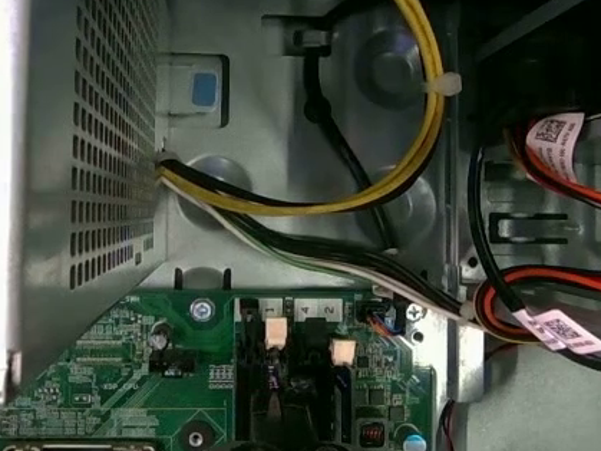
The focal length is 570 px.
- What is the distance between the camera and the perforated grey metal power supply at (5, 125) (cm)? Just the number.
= 4.9
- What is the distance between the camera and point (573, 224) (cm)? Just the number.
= 21.6
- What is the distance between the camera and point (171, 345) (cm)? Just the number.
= 19.1
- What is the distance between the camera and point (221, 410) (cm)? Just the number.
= 19.4
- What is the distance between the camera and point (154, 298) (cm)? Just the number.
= 19.0
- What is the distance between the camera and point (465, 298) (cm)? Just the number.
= 20.7
